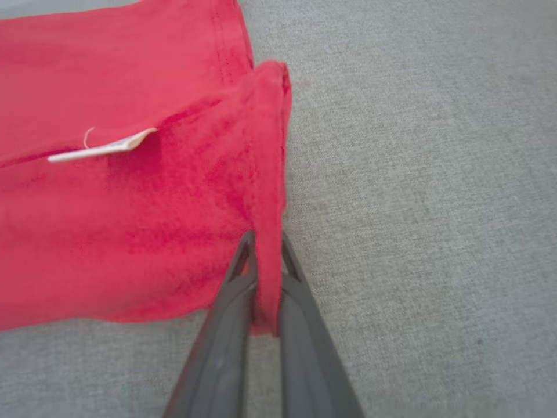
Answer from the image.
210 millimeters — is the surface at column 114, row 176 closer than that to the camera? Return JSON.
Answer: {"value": true}
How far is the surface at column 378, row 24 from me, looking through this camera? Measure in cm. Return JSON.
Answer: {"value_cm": 20.1}
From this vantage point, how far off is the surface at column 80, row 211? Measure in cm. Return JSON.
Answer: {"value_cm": 12.8}
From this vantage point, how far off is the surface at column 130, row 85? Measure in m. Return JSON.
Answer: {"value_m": 0.164}
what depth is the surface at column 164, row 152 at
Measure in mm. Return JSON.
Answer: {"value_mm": 138}
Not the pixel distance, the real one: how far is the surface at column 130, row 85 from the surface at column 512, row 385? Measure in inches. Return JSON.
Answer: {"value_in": 9.1}
